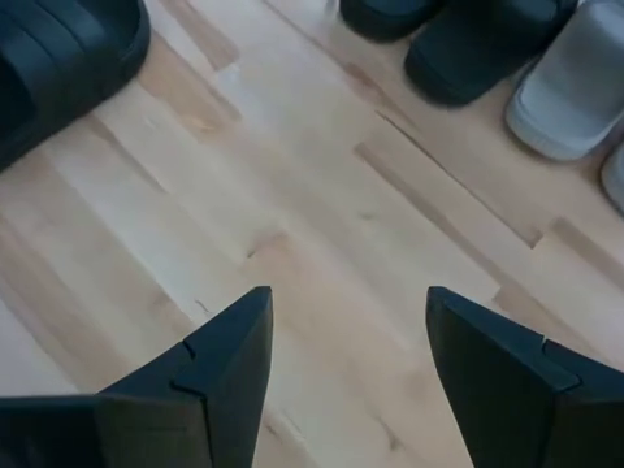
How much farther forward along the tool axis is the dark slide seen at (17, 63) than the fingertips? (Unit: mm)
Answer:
approx. 191 millimetres
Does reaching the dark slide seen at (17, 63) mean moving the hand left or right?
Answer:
left
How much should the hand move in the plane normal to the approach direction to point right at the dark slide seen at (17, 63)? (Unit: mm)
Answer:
203 millimetres left and 63 millimetres up
